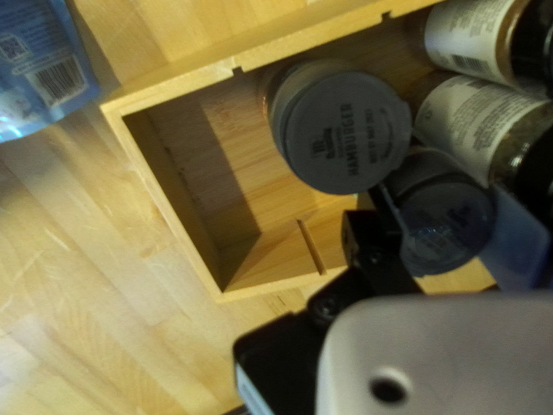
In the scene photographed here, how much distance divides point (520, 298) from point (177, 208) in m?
0.165

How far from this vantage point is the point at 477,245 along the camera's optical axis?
6.07 inches

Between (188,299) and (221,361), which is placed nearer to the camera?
(188,299)

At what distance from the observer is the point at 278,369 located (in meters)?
0.096

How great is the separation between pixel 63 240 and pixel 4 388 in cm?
14.5

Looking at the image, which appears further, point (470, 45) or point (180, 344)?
point (180, 344)

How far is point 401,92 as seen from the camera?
9.71 inches

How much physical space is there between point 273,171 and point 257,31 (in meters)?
0.083

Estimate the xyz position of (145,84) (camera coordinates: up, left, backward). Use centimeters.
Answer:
(5.8, 6.1, -18.7)

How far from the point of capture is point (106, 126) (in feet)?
0.767

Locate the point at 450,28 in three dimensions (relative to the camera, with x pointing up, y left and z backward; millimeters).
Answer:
(87, -85, -195)

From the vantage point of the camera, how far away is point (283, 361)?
0.098 meters

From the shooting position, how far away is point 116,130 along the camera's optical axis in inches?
7.14

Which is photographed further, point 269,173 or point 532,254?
point 269,173

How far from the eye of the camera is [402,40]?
232mm

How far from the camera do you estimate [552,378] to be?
0.223 feet

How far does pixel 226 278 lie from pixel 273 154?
0.081 metres
